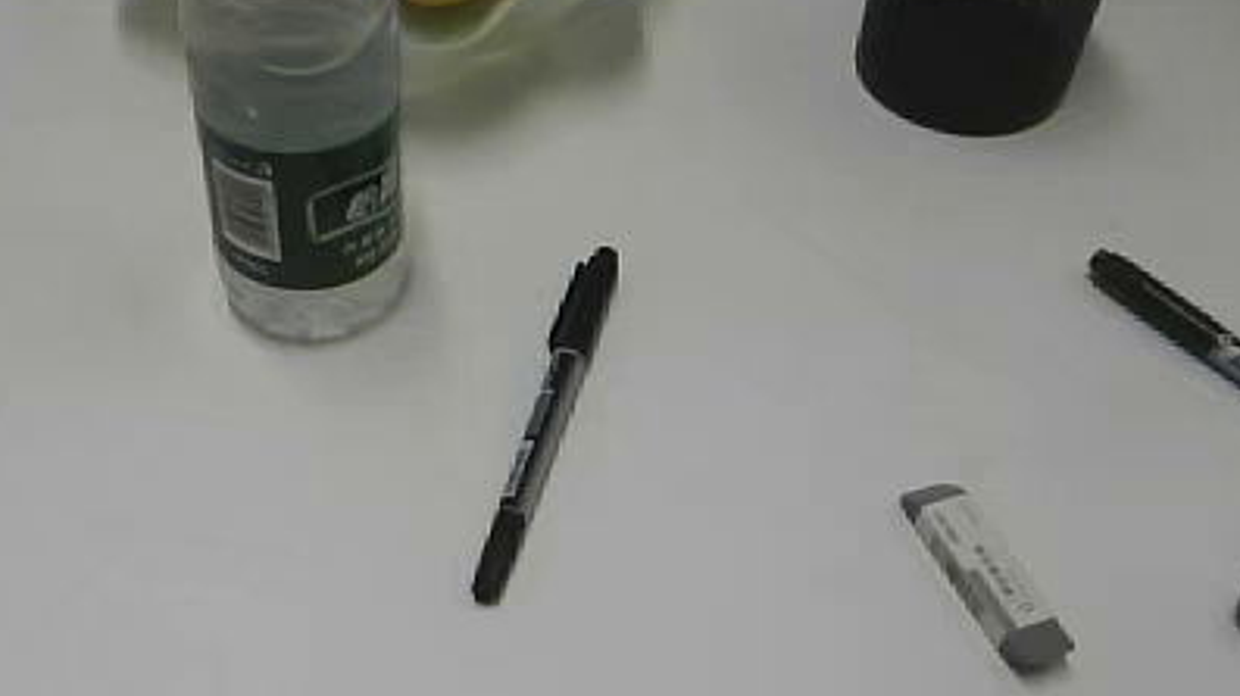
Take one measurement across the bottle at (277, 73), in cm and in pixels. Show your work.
Actual size: about 5.5 cm
Opposite edges: (191, 77), (396, 69)
Size in pixels = sqrt((396 - 191)^2 + (77 - 69)^2) = 205 px
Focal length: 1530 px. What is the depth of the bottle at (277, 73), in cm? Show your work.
Distance from the camera = focal length * actual size / size in pixels = 1530 * 5.5 / 205 = 41.0 cm
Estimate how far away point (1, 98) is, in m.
0.549
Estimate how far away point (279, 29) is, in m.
0.394
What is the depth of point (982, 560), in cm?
42.4
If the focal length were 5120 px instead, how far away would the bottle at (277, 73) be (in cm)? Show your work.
Distance from the camera = focal length * actual size / size in pixels = 5120 * 5.5 / 205 = 137.4 cm
